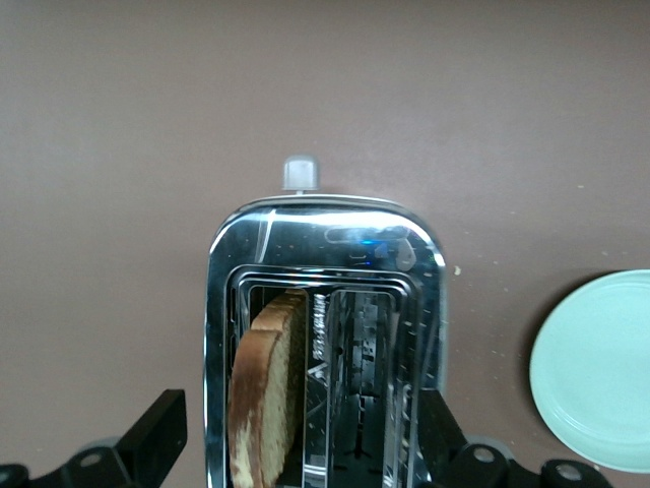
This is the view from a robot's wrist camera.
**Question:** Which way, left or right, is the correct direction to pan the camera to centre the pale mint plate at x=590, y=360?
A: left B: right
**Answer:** B

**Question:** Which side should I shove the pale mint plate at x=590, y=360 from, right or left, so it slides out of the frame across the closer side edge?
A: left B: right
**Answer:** A

